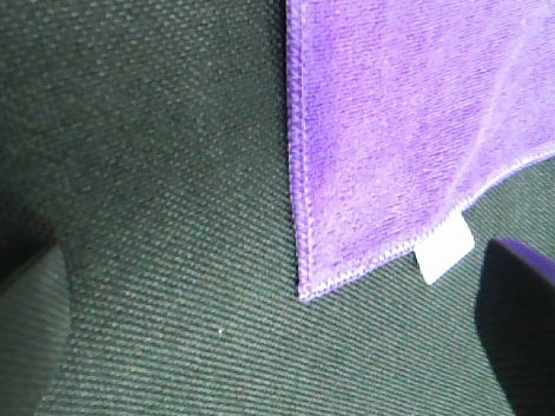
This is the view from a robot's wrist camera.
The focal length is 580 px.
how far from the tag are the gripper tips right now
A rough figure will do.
10 cm
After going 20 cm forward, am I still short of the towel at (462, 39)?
nope
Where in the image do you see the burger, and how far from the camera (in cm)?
not in the image
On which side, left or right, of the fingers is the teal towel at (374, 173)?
no teal towel visible
